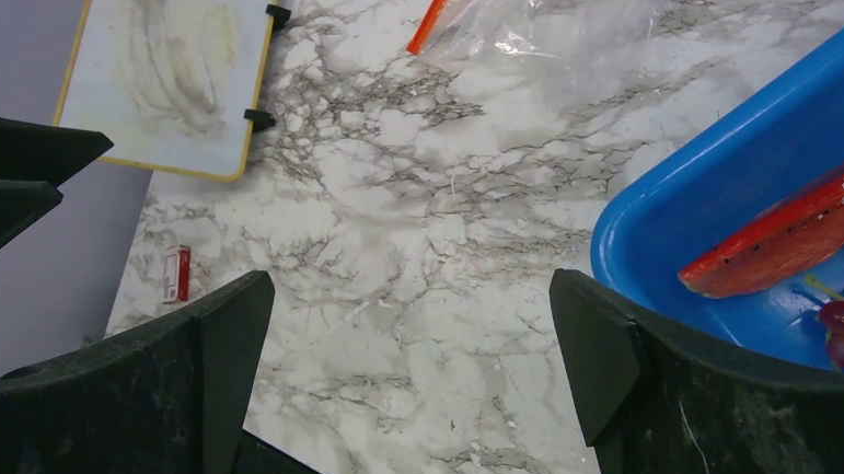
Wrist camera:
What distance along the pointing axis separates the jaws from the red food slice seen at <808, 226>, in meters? 0.088 meters
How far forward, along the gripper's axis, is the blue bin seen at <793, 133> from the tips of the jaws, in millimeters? 111 millimeters
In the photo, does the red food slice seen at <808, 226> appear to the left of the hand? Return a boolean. False
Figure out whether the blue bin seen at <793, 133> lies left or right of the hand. Right
